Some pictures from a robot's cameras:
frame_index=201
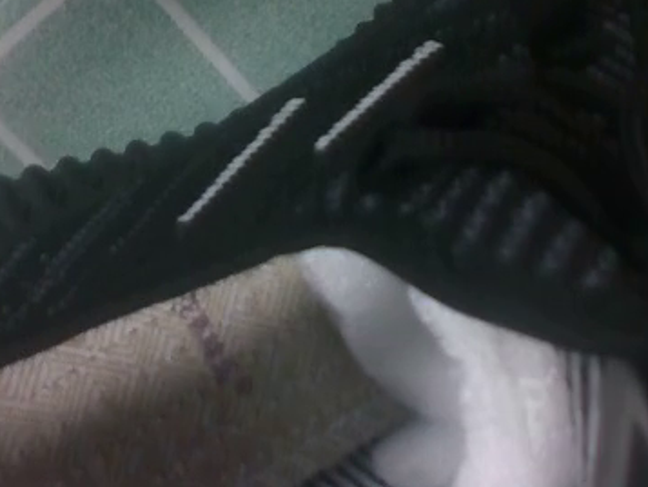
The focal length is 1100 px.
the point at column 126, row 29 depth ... 20.4 cm
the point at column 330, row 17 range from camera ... 21.3 cm
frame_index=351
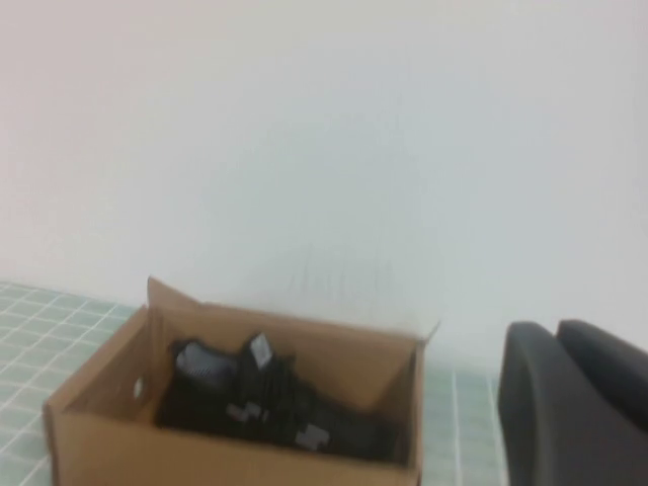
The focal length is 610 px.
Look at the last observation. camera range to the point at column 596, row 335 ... 10.4 cm
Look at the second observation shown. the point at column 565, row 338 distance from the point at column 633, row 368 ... 1.6 cm
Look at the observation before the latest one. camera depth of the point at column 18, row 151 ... 20.2 cm
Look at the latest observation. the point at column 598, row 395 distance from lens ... 9.4 cm
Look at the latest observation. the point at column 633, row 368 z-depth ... 9.5 cm
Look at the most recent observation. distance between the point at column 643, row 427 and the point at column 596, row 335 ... 1.9 cm
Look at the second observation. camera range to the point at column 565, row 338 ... 11.0 cm
